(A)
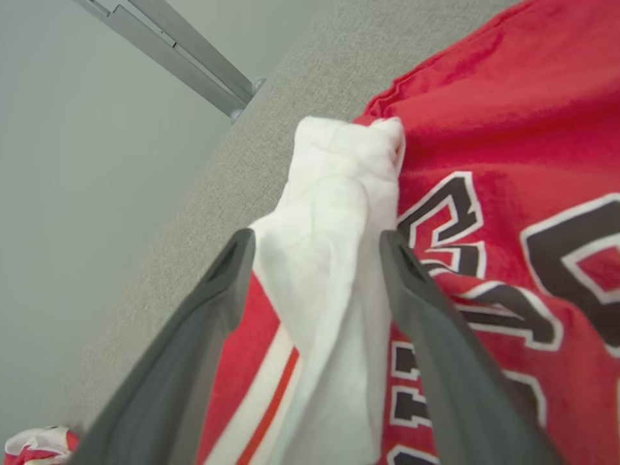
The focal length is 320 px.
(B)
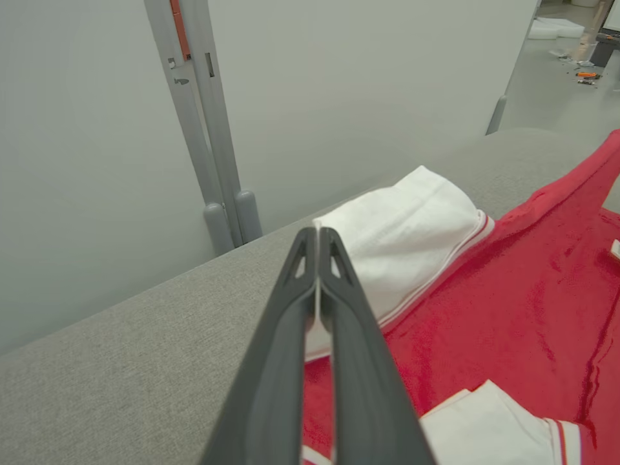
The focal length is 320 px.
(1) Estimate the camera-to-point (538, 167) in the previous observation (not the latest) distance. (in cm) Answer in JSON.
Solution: {"result_cm": 10.6}
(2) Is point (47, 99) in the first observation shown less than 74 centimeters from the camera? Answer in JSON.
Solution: {"result": true}
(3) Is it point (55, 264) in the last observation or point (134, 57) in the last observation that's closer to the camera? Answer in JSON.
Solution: {"result": "point (134, 57) in the last observation"}
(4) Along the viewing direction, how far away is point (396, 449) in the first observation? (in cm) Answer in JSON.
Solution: {"result_cm": 10.8}
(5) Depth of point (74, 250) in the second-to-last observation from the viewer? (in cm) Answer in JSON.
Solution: {"result_cm": 56.3}
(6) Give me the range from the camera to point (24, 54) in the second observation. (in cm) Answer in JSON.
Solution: {"result_cm": 34.6}
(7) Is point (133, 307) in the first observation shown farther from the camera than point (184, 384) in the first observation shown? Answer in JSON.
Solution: {"result": true}
